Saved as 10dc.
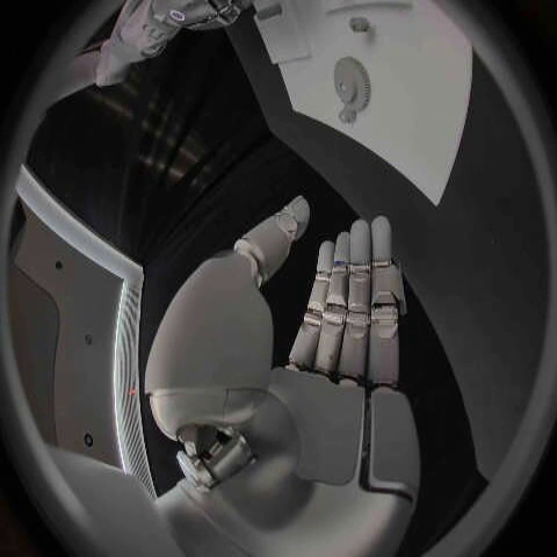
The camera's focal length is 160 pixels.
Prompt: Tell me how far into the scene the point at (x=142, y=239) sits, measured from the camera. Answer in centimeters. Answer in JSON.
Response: {"value_cm": 130.7}

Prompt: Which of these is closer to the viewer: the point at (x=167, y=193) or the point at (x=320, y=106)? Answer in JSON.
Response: {"value": "point at (x=320, y=106)"}

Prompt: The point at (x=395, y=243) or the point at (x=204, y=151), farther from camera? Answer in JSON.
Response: {"value": "point at (x=204, y=151)"}

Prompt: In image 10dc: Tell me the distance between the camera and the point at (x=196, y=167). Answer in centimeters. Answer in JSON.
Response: {"value_cm": 123.9}

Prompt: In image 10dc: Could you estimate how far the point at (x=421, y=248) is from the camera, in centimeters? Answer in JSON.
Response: {"value_cm": 19.2}

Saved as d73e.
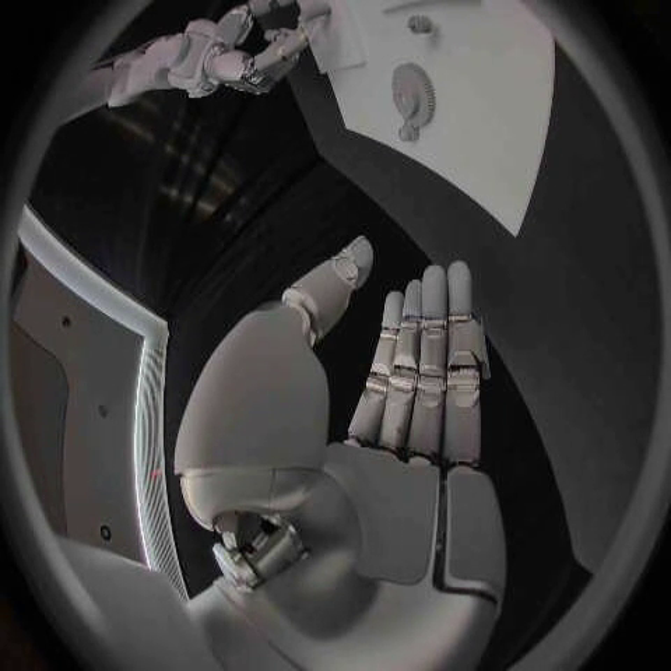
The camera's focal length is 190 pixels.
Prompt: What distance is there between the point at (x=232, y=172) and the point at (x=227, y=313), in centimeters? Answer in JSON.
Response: {"value_cm": 84.4}

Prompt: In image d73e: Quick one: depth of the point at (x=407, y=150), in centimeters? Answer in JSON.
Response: {"value_cm": 21.7}

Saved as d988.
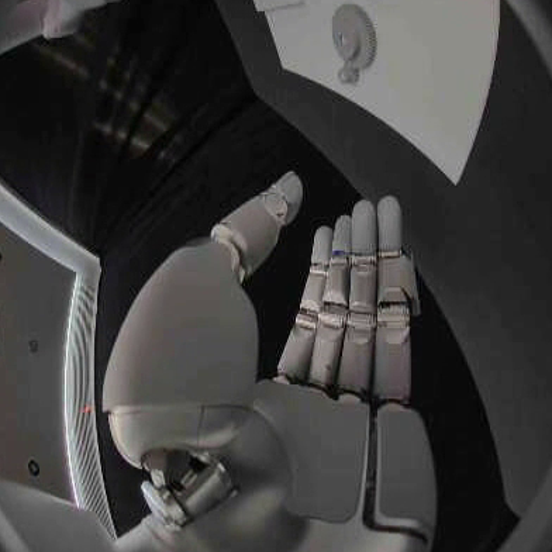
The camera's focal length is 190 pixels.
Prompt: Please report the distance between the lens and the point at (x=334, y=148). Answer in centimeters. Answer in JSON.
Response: {"value_cm": 36.3}

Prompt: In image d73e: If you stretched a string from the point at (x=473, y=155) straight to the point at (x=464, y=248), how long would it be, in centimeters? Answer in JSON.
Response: {"value_cm": 12.3}

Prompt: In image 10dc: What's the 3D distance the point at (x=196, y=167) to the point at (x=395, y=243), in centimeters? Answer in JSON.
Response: {"value_cm": 163.7}

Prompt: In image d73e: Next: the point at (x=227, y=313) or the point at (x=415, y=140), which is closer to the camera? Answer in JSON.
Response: {"value": "point at (x=415, y=140)"}

